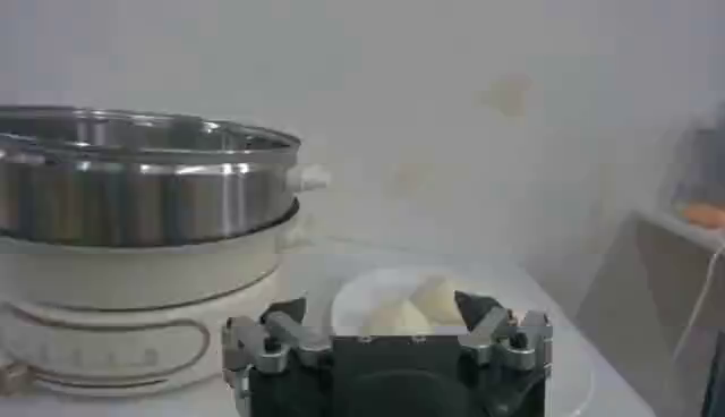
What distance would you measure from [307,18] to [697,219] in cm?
80.7

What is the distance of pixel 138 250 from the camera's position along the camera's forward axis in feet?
0.917

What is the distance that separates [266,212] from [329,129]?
0.388 meters

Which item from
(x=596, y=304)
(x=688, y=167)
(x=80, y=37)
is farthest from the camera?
(x=596, y=304)

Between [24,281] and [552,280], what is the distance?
0.850 metres

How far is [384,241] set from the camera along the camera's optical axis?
756 mm

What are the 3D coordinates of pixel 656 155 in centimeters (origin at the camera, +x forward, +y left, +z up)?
(72.3, -57.8, 11.5)

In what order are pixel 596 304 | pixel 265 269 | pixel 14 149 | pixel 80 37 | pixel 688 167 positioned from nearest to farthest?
pixel 14 149 < pixel 265 269 < pixel 80 37 < pixel 688 167 < pixel 596 304

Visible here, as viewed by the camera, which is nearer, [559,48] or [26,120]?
[26,120]

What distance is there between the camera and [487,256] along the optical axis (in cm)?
76.5

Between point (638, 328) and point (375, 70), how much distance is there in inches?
31.61

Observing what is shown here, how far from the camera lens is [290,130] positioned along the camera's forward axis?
0.705 metres

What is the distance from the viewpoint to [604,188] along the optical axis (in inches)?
29.23

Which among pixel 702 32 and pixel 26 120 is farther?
pixel 702 32

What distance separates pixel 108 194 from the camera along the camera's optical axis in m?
0.260

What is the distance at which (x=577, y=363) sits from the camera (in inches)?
16.39

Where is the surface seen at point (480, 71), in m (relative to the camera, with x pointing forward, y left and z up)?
(0.682, -0.215, 0.263)

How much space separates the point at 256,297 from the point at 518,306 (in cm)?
40.4

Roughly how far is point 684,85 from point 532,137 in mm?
292

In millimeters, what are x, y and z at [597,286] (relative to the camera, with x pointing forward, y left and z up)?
(803, -510, -158)

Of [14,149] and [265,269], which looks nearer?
[14,149]

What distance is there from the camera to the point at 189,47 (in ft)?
2.161

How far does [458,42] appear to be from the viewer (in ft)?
2.194
